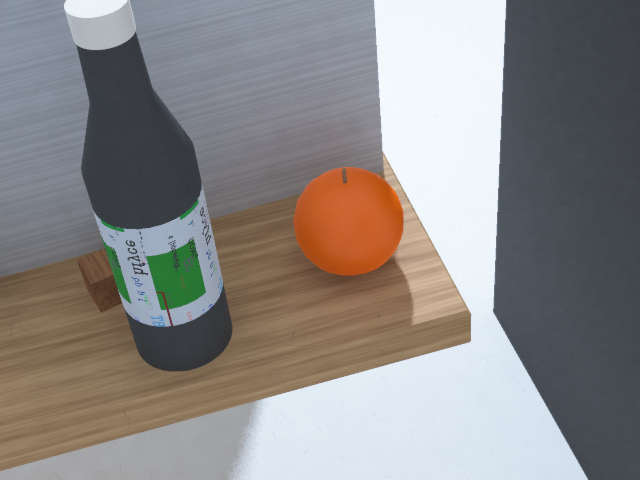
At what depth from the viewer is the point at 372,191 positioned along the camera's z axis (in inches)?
24.41

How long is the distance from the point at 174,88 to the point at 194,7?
55mm

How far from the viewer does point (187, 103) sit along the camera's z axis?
641mm

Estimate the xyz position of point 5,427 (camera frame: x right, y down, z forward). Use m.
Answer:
(-0.181, 0.108, 0.588)

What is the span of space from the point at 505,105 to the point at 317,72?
28.93 inches

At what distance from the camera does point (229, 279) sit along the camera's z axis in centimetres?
66.2

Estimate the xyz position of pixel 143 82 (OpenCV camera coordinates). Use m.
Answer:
(-0.086, -0.077, 0.497)

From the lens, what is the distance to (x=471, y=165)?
1907 mm

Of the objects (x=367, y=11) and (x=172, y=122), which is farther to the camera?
(x=367, y=11)

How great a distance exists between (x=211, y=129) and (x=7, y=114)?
127 millimetres

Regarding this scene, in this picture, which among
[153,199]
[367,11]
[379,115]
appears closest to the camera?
[153,199]

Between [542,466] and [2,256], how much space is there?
0.955 meters

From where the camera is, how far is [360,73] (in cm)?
66.9

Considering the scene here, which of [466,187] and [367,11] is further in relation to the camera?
[466,187]

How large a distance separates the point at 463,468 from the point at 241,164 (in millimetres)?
863

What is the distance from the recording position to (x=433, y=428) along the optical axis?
1.478m

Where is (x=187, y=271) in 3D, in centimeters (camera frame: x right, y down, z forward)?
(-7.3, 1.7, 55.9)

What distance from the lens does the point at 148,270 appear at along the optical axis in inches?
21.67

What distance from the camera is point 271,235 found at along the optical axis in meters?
0.689

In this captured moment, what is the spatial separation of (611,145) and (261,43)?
55.6 centimetres

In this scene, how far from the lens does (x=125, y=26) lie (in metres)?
0.474

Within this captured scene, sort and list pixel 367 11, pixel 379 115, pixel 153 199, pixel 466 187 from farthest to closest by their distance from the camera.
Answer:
pixel 466 187, pixel 379 115, pixel 367 11, pixel 153 199
